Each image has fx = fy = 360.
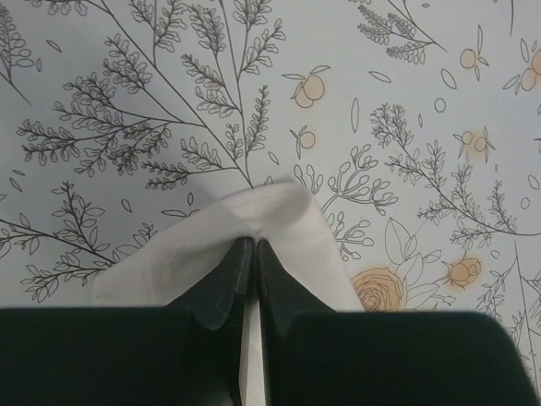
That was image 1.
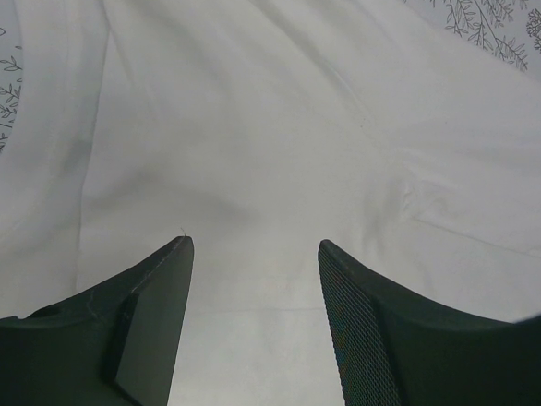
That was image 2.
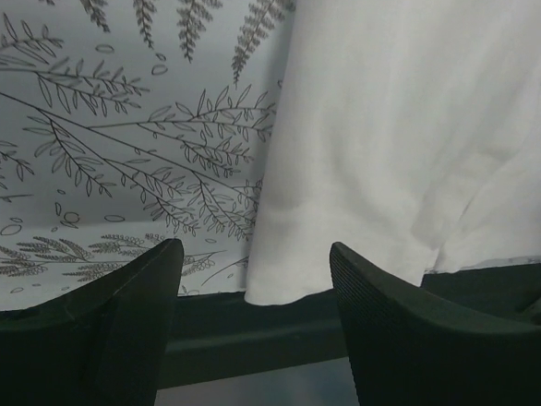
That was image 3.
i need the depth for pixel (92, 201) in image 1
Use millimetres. 130mm
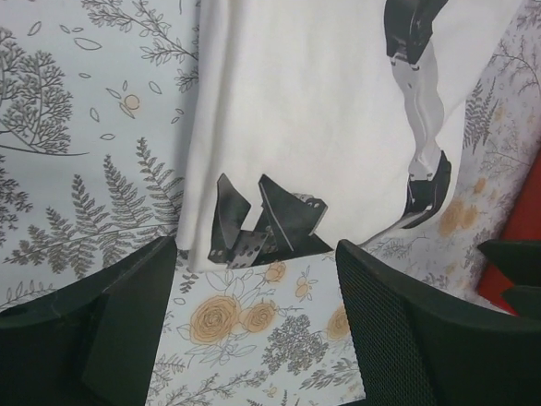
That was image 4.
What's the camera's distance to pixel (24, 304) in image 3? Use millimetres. 171mm
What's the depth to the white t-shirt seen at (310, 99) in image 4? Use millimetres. 216mm
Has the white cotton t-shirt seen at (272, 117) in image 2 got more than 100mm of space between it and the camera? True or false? true
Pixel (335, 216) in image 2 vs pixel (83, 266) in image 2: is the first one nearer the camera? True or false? false
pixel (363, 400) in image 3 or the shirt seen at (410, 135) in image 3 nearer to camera pixel (363, 400) in image 3
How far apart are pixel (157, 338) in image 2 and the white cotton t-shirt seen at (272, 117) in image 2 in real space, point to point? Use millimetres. 142mm
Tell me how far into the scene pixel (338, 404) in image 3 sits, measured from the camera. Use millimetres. 418mm
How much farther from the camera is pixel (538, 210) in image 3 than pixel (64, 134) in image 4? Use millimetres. 87mm
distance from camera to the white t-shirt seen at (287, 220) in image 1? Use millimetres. 152mm
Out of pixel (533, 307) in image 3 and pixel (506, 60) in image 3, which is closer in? pixel (506, 60) in image 3
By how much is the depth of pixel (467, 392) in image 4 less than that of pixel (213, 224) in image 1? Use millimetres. 82mm
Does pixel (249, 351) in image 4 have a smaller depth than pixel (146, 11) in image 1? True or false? false
